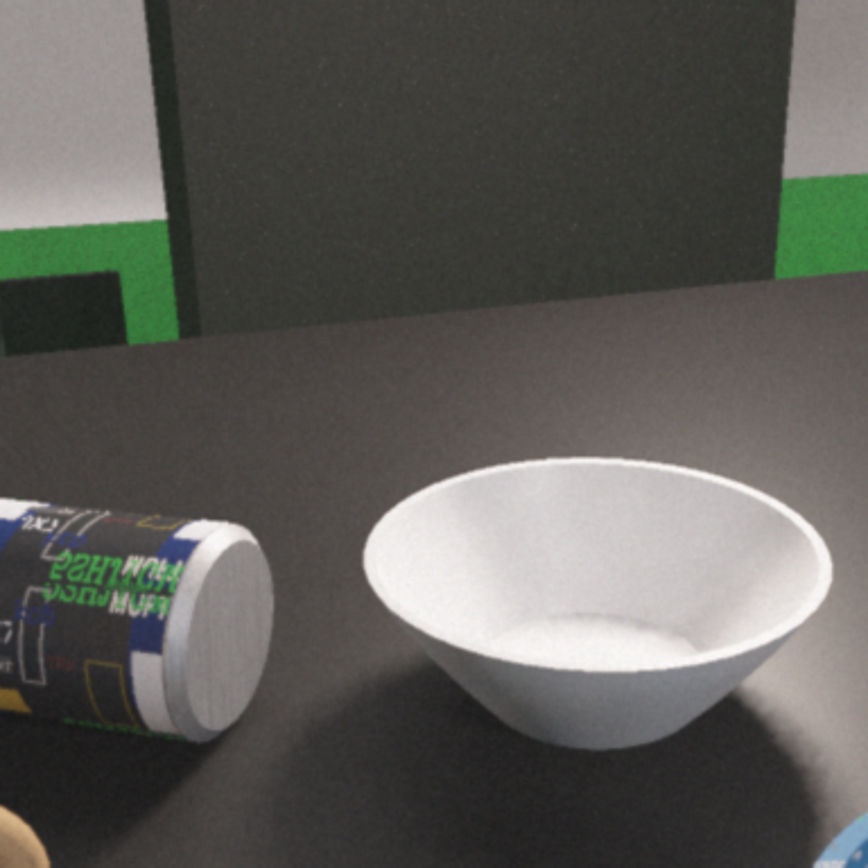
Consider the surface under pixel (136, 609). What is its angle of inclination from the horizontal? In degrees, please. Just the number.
51
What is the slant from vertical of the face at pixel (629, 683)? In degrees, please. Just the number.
30
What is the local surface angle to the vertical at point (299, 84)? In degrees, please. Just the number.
0
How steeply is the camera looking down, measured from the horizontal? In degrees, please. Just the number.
21
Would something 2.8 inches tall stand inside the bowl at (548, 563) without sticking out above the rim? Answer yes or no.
No
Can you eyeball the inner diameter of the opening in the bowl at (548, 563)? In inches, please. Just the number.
5.5
